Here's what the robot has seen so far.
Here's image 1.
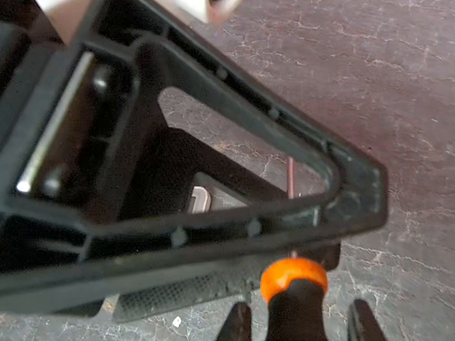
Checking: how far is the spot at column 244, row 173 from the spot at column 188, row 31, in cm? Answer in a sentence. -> Measured point to point, the spot at column 244, row 173 and the spot at column 188, row 31 are 7.1cm apart.
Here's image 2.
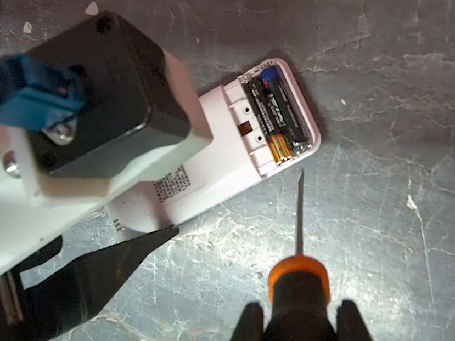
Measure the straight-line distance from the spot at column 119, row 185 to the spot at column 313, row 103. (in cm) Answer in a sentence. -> A straight line from the spot at column 119, row 185 to the spot at column 313, row 103 would be 11.8cm long.
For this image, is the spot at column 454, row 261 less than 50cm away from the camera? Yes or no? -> Yes.
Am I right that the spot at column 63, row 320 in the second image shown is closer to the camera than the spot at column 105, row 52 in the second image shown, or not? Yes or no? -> No.
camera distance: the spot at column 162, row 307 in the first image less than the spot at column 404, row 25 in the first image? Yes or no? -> Yes.
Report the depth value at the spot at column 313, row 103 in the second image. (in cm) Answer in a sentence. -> In camera coordinates, the spot at column 313, row 103 in the second image has a depth of 19.9cm.
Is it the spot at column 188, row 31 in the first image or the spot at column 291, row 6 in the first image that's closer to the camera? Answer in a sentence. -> Of the spot at column 188, row 31 in the first image and the spot at column 291, row 6 in the first image, the lower depth value goes to the spot at column 188, row 31 in the first image.
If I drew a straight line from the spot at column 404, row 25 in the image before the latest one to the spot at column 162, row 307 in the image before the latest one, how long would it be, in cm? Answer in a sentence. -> The distance from the spot at column 404, row 25 in the image before the latest one to the spot at column 162, row 307 in the image before the latest one is 43.7cm.
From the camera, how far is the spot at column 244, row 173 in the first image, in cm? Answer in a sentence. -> The range from the camera to the spot at column 244, row 173 in the first image is 15.1cm.
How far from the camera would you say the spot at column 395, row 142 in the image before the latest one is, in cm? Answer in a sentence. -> In camera coordinates, the spot at column 395, row 142 in the image before the latest one has a depth of 35.9cm.
